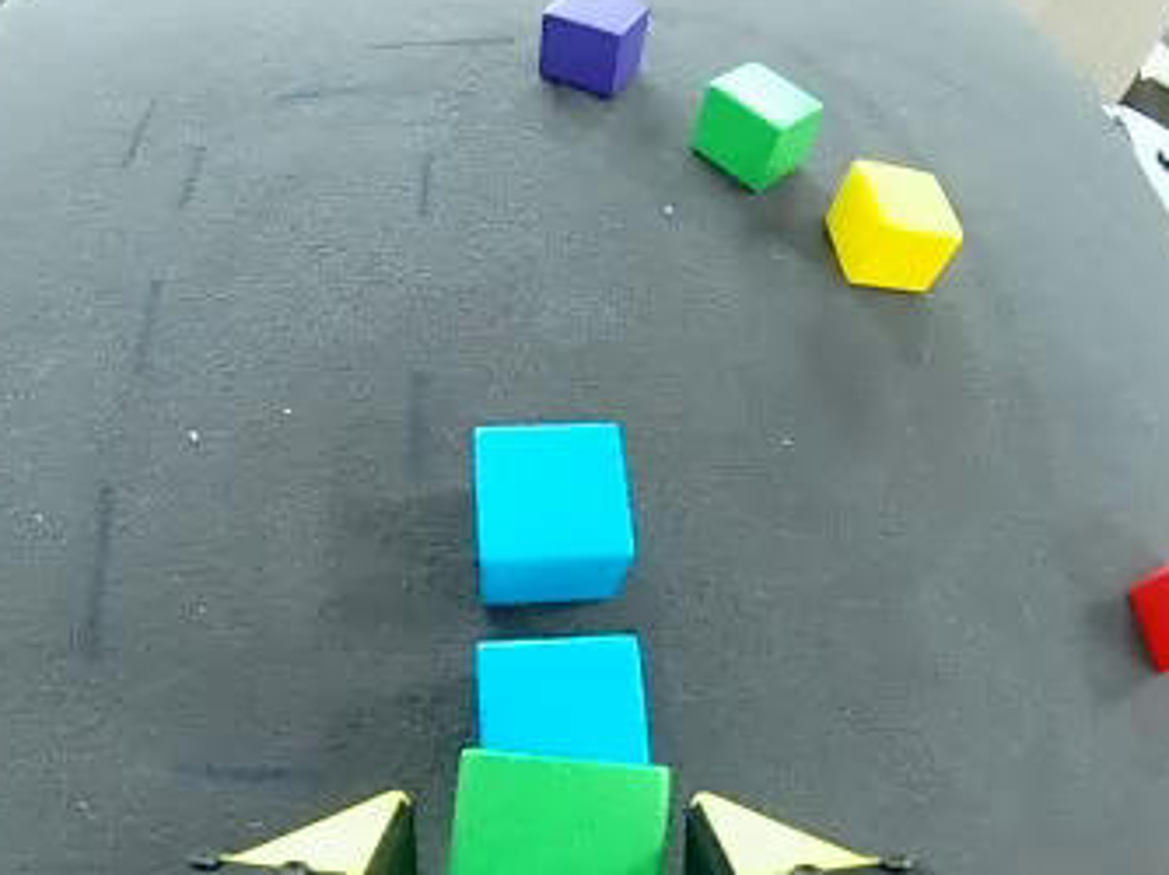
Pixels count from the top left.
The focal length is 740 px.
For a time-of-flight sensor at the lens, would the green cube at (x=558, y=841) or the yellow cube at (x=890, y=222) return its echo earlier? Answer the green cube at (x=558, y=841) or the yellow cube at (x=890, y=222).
The green cube.
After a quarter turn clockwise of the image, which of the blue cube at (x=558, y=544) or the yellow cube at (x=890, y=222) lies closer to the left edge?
The blue cube.
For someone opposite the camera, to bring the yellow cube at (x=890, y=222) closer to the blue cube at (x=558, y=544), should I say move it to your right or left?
Right.
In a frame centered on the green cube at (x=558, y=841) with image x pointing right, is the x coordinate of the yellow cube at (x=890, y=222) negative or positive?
Positive.
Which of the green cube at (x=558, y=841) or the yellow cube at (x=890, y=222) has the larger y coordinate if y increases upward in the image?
The yellow cube.
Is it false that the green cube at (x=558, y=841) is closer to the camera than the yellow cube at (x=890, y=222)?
No.
